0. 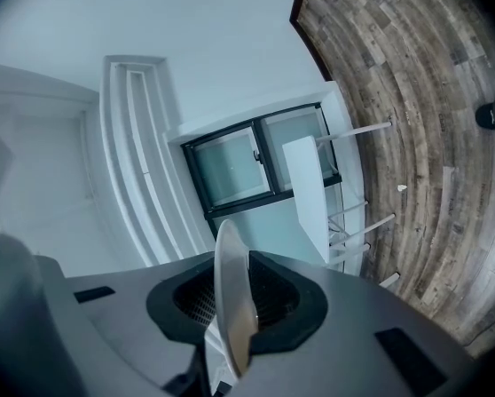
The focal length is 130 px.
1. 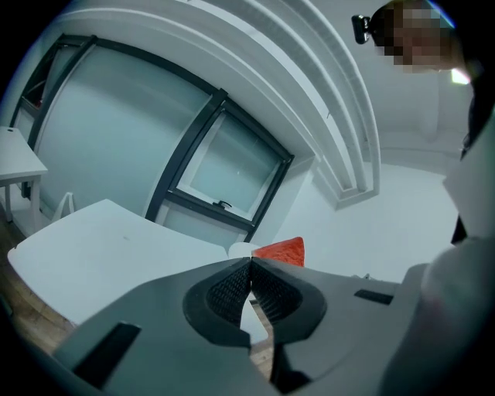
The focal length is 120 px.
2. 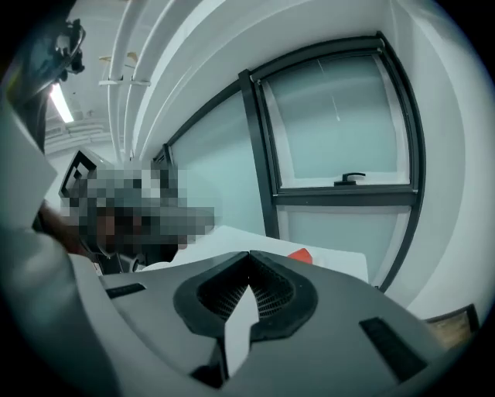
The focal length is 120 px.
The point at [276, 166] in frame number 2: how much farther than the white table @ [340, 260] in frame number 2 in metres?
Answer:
0.39
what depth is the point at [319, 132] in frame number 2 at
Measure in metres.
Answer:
0.55
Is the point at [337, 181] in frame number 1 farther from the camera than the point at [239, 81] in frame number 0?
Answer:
yes
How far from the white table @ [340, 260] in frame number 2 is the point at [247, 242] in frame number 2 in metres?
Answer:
0.42
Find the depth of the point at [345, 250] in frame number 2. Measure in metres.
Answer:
0.62
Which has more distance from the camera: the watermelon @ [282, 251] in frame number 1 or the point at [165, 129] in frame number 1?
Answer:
point at [165, 129] in frame number 1
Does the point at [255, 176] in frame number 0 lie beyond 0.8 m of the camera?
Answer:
yes
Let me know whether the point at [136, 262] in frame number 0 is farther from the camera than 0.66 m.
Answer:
yes
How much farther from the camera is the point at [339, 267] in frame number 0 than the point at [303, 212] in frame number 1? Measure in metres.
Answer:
0.65
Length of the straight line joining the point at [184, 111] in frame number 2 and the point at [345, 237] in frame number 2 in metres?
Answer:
1.70
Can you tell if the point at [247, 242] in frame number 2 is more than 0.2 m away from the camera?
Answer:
yes
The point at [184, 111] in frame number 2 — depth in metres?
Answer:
0.93
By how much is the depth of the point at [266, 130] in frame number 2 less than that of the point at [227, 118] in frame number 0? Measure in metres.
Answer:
0.42
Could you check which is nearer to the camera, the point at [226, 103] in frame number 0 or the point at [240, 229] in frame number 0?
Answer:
point at [226, 103] in frame number 0
